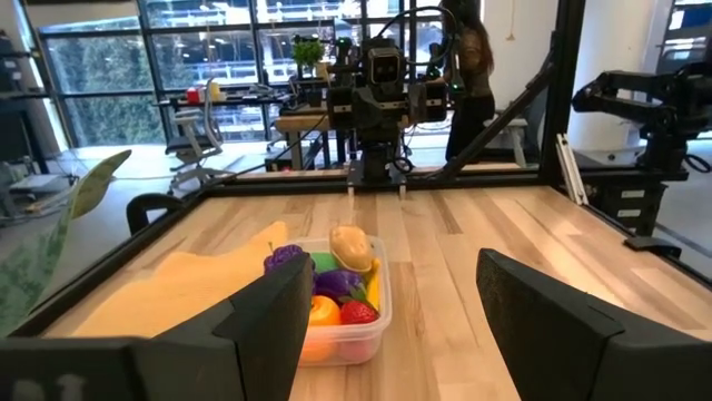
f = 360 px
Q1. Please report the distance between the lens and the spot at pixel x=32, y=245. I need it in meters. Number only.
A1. 0.150

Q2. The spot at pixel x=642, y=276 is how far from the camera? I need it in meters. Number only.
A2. 0.425

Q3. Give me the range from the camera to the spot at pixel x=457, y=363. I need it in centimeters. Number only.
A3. 31.5

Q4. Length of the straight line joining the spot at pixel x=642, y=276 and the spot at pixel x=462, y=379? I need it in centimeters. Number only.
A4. 28.7

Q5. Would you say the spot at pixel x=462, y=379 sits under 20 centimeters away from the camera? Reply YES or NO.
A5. NO.

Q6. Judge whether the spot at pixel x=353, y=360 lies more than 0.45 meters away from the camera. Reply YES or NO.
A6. NO.

